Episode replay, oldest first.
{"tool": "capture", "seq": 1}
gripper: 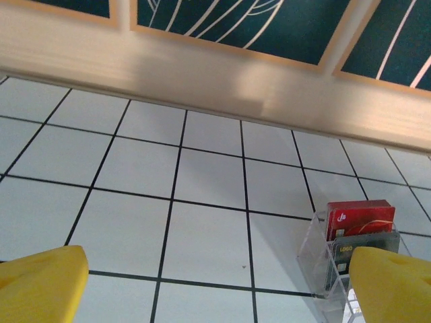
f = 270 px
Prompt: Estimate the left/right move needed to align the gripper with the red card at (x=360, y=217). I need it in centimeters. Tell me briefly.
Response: Maybe 15.8 cm to the right.

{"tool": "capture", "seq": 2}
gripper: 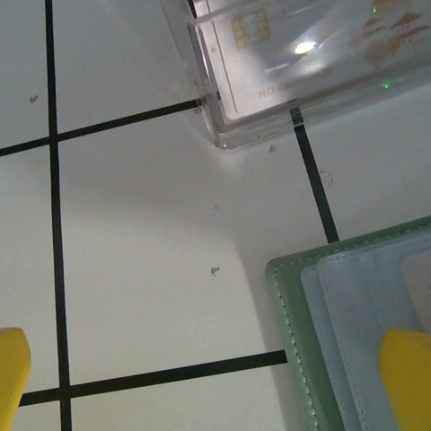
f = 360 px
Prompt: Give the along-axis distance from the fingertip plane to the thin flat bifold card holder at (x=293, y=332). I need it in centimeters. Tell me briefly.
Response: 1.6 cm in the pointing direction.

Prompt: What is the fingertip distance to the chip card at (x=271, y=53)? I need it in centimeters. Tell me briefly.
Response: 9.4 cm, roughly.

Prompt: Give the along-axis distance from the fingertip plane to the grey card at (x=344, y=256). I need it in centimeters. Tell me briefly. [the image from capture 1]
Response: Roughly 13.3 cm ahead of the tips.

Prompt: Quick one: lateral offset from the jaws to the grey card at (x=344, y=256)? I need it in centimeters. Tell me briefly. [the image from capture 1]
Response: Just about 13.2 cm to the right.

